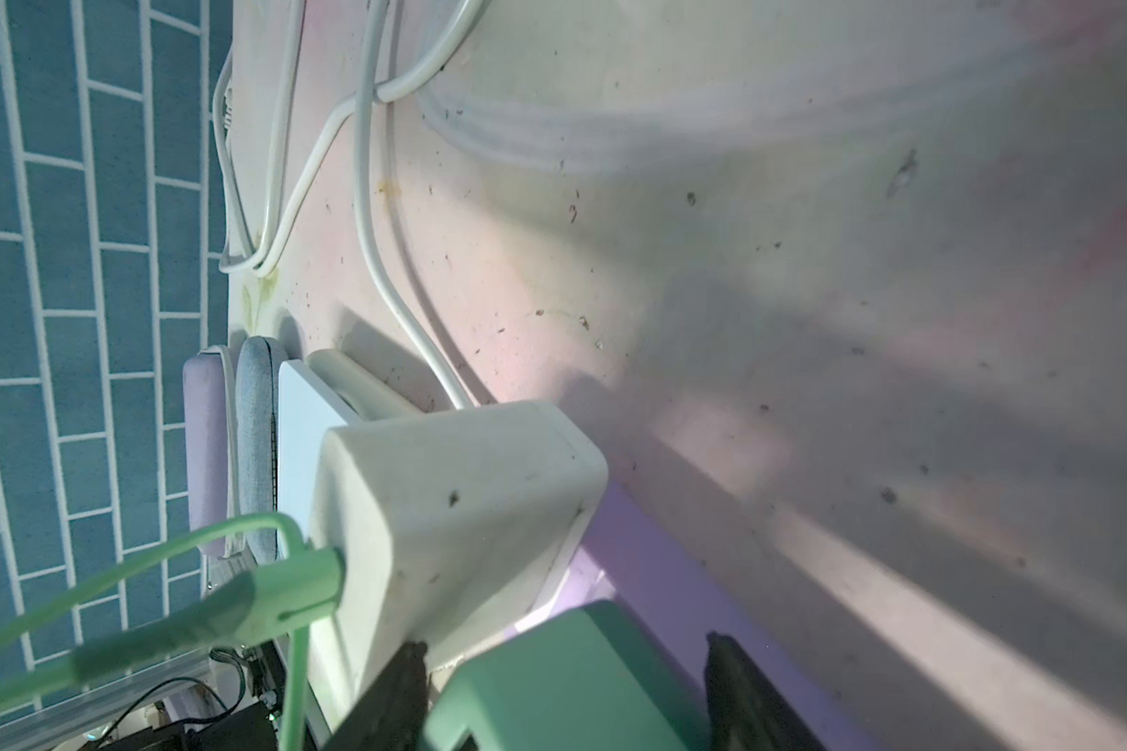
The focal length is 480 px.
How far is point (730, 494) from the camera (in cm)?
12.7
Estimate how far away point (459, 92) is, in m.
0.191
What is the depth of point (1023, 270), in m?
0.086
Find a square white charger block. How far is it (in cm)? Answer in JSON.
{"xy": [452, 501], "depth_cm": 8.8}
